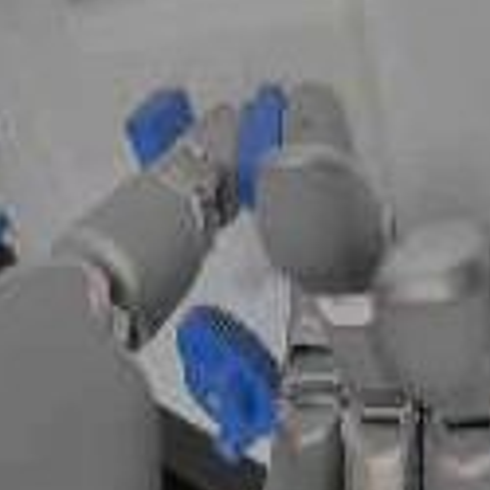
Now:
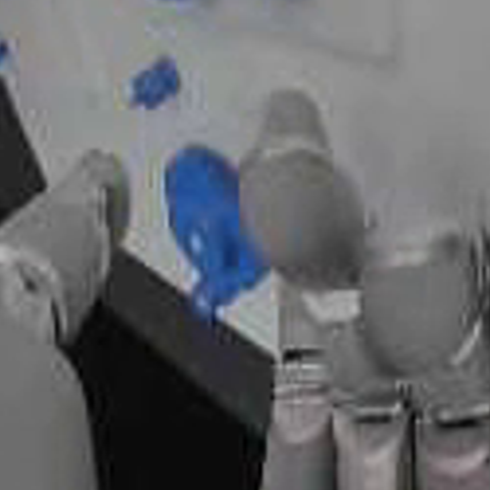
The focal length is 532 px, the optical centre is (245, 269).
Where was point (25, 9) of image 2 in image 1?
[24, 189]
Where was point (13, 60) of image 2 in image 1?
[16, 228]
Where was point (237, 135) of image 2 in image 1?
[245, 298]
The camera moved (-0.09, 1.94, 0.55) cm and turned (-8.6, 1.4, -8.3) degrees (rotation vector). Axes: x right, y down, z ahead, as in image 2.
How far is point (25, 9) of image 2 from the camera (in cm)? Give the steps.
Match in image 1: (24, 189)
Lens distortion: too large to triangulate
Depth ~ 25.8 cm
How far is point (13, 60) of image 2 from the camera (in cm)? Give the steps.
Match in image 1: (16, 228)
Lens distortion: too large to triangulate
Depth ~ 30.7 cm
